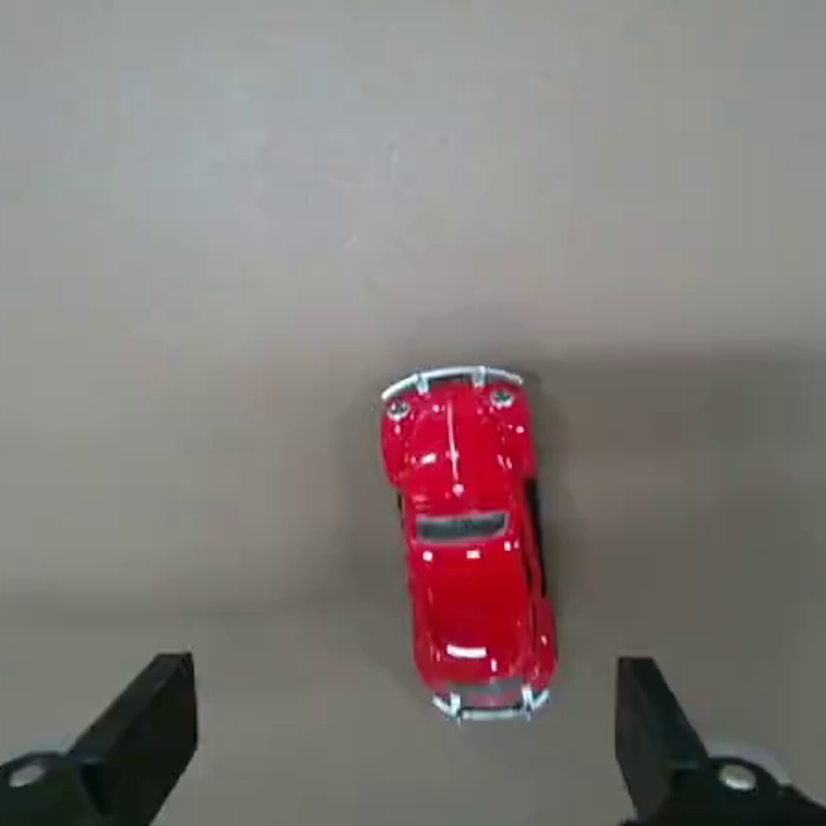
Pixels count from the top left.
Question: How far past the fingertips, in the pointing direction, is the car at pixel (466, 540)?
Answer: ~0.046 metres

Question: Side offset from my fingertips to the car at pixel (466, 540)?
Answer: right: 0.012 metres

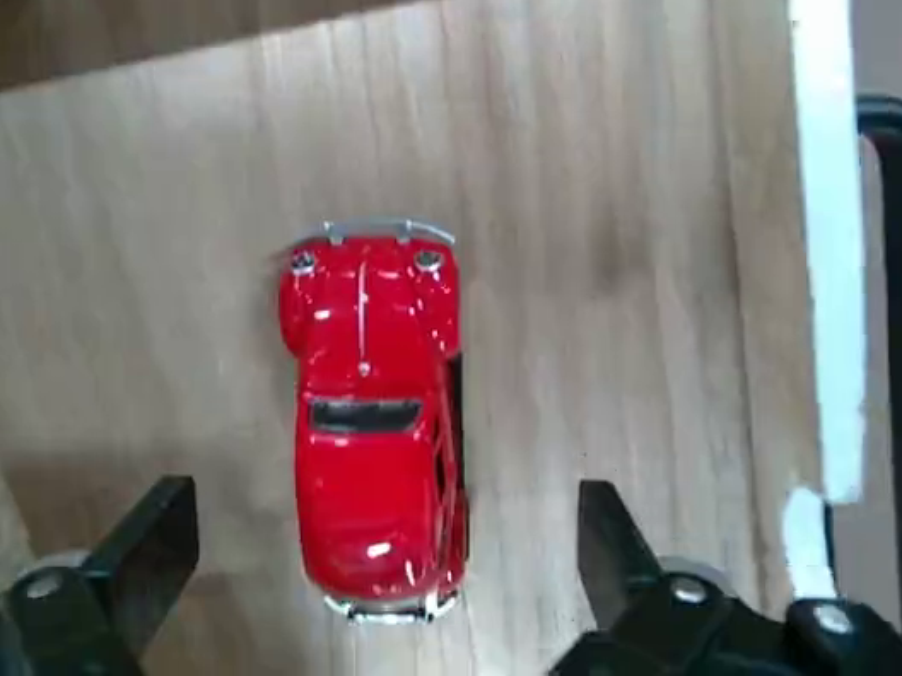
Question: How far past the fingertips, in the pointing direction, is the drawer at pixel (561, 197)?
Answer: ~0.021 metres

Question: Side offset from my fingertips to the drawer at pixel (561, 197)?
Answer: right: 0.042 metres

